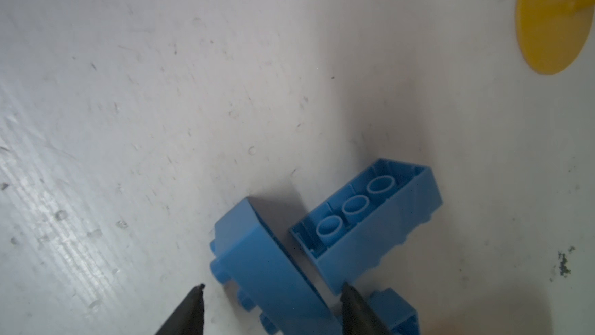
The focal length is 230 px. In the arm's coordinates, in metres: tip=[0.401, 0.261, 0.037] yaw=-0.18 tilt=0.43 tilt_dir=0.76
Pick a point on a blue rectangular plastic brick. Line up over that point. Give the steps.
Blue rectangular plastic brick: at (366, 219)
Spot straight below the gripper: (271, 297)
Offset right in the image ≈ 0.038 m
Offset up in the image ≈ 0.029 m
Image right, in the arm's axes = (cos(yaw), sin(yaw)) = (cos(-0.18), sin(-0.18)) = (0.984, -0.179)
Image up, in the arm's axes = (-sin(yaw), cos(yaw)) = (0.179, 0.984)
Move = offset right · image right + offset up · image up = 0.038 · (0.984, -0.179) + 0.029 · (0.179, 0.984) = (0.043, 0.022) m
Target = tip + move = (0.401, 0.261) + (0.043, 0.022) = (0.444, 0.283) m
Length of the move = √(0.043² + 0.022²) = 0.048 m
Lined up before the move (within 0.02 m)? 0.048 ≥ 0.02, so no
